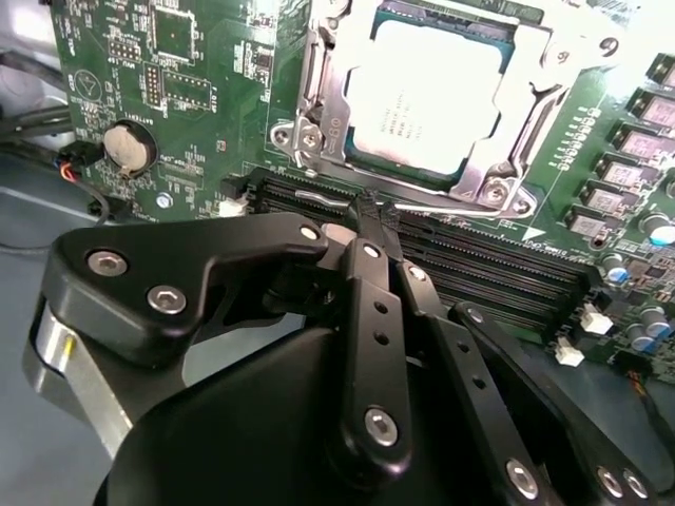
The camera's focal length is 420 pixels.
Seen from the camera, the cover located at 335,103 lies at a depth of 14.3 centimeters.
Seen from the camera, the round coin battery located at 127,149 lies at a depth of 17.5 centimeters.
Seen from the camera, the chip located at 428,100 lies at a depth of 13.4 centimeters.
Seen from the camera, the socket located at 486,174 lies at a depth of 14.7 centimeters.
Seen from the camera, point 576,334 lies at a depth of 16.3 centimeters.
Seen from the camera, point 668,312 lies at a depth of 16.5 centimeters.
